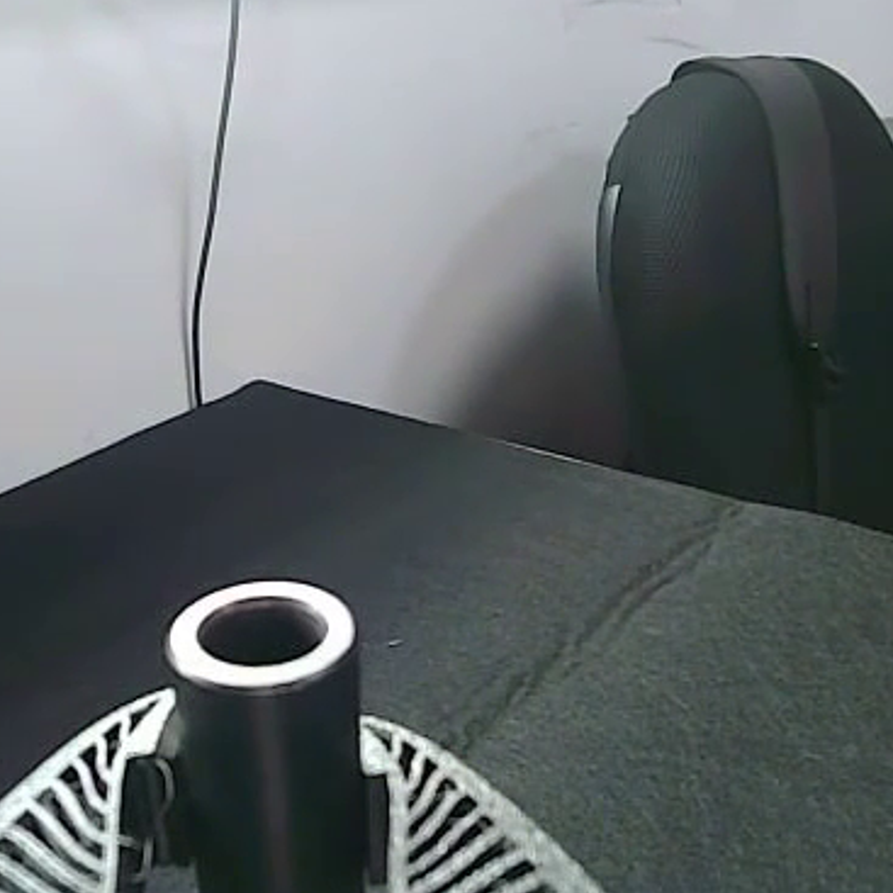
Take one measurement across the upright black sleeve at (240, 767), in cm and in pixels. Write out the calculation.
Physical size ≈ 2.2 cm
Opposite edges: (156, 767), (361, 767)
Size in the image = 361 − 156 = 205 px
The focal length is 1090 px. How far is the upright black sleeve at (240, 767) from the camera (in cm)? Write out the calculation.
Distance from the camera = focal length × physical size / size in the image = 1090 × 2.2 / 205 = 11.7 cm
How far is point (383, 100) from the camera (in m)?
0.68
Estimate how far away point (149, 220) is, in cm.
58.8
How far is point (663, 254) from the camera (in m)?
0.64
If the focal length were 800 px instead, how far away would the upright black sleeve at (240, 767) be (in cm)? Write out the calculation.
Distance from the camera = focal length × physical size / size in the image = 800 × 2.2 / 205 = 8.6 cm
